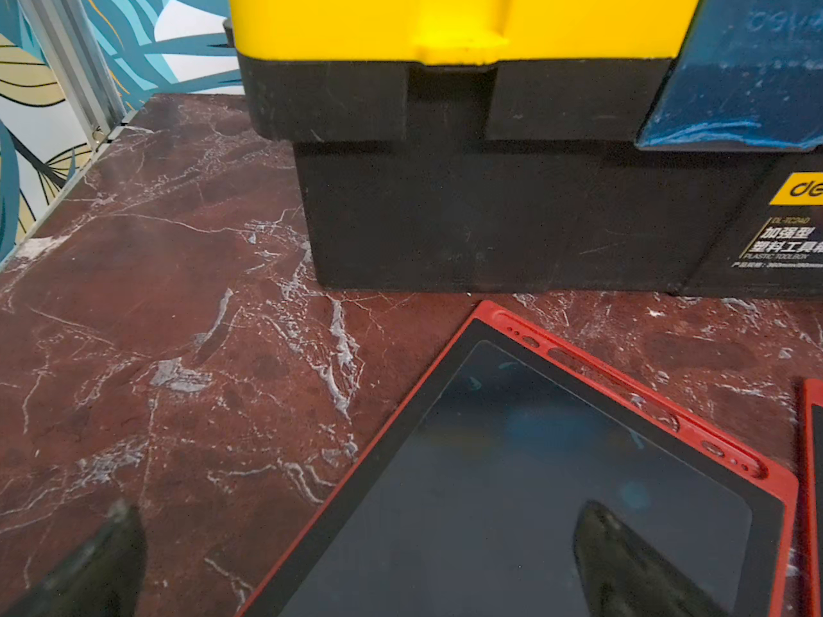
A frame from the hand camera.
(1) What's the along-axis gap between the gripper tips and the tablet at [430, 567]?
[a] 6.4 cm
[b] 3.4 cm
Solution: [b]
(2) Is the tablet at [430, 567] further left than the gripper is?
[a] No
[b] Yes
Solution: [a]
